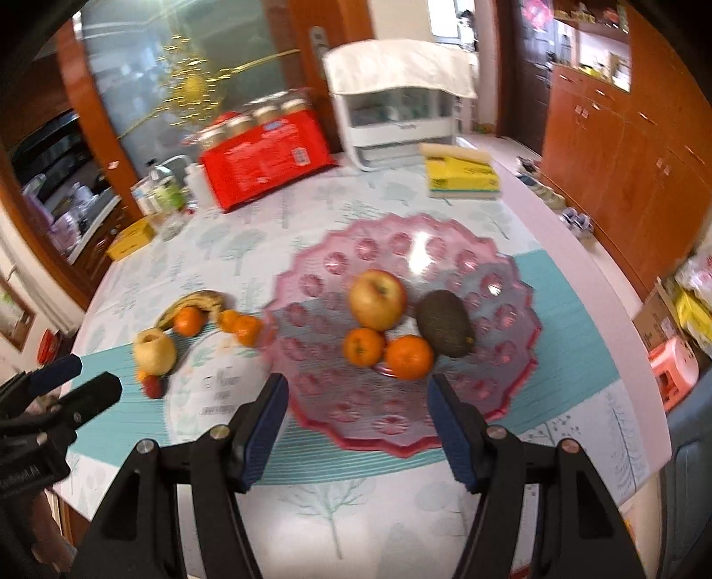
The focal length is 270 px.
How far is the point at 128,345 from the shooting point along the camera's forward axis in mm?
371

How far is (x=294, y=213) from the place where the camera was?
0.499m

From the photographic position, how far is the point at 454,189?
1.427 feet

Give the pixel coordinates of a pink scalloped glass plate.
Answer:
[503,290]

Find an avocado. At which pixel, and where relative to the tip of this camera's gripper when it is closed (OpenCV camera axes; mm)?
(445, 323), offset (81, -21, 114)

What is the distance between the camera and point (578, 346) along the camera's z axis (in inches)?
9.79

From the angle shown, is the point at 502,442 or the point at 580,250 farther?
the point at 580,250

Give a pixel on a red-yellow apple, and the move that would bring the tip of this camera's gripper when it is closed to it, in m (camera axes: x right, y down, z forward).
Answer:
(377, 299), offset (0.020, -0.044, 0.142)

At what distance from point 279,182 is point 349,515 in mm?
612

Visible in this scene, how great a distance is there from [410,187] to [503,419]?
0.438 m

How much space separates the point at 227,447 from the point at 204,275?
0.448 m

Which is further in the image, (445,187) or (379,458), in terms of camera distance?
(445,187)

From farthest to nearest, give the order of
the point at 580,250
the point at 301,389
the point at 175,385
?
the point at 580,250, the point at 175,385, the point at 301,389

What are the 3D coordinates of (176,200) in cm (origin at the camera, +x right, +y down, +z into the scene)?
(-50.2, -29.4, 59.5)

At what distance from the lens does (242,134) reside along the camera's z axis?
1.531ft

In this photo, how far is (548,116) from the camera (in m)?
1.250

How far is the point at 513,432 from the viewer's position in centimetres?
21.6

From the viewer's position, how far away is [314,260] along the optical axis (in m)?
0.319

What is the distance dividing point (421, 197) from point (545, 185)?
1977 millimetres

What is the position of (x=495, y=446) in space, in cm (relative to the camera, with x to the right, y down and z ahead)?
(4.2, 4.3, 6.7)
